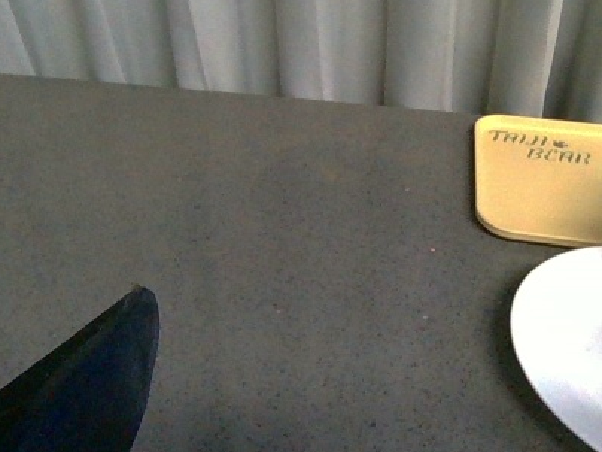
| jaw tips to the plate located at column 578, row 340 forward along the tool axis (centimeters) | 22.3 |
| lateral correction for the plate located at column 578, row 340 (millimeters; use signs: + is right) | +157 |
